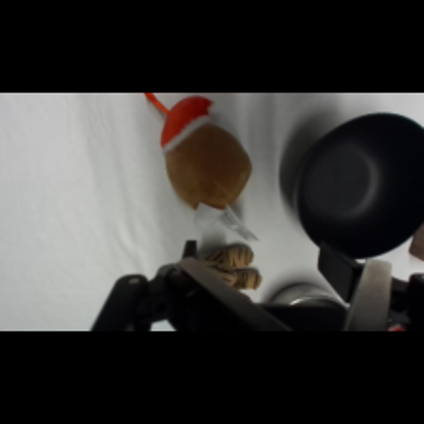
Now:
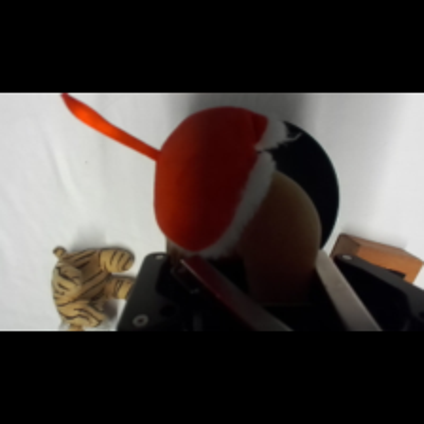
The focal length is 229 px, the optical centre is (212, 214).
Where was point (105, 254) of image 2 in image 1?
[232, 252]
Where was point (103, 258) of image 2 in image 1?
[231, 255]
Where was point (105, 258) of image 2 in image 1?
[233, 255]
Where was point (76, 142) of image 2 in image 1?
hidden
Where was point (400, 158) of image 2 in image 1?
out of view
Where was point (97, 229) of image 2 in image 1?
[219, 233]
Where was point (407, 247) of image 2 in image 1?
out of view
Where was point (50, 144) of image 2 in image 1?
hidden
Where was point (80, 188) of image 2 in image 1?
hidden
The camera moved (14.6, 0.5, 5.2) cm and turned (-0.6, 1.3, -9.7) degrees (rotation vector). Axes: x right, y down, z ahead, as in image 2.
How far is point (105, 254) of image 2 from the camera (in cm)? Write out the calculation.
Same point in image 1: (232, 252)
Lens distortion: small
Without the rotation = (232, 252) rotated by (0.6, -1.3, 9.7) degrees = (220, 252)
Shift in x = 220 - 105 = 115 px
Pixels from centre = 220 - 212 = 8 px
Depth = (focal length * move right - pixels from centre * move ahead) / shift = (229 * 14.6 - 8 * 5.2) / 115 = (3343.4 - 41.6) / 115 = 3301.8 / 115 = 28.7 cm
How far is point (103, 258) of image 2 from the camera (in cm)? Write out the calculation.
Same point in image 1: (231, 255)
Lens distortion: small
Without the rotation = (231, 255) rotated by (0.6, -1.3, 9.7) degrees = (219, 255)
Shift in x = 219 - 103 = 116 px
Pixels from centre = 219 - 212 = 7 px
Depth = (focal length * move right - pixels from centre * move ahead) / shift = (229 * 14.6 - 7 * 5.2) / 116 = (3343.4 - 36.4) / 116 = 3307 / 116 = 28.5 cm
